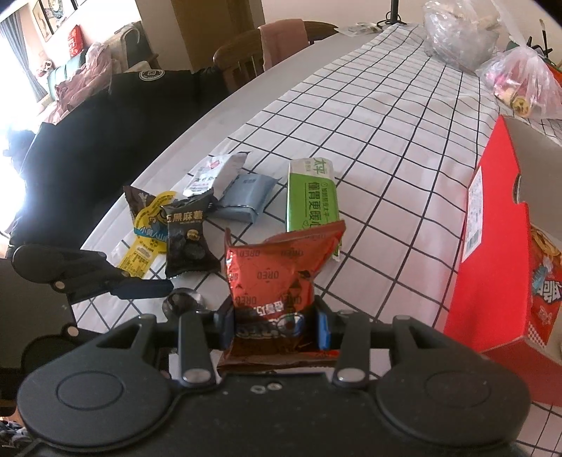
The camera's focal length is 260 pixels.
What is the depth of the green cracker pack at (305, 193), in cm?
24.4
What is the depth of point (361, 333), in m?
0.08
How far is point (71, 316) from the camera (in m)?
0.12
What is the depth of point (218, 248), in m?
0.24
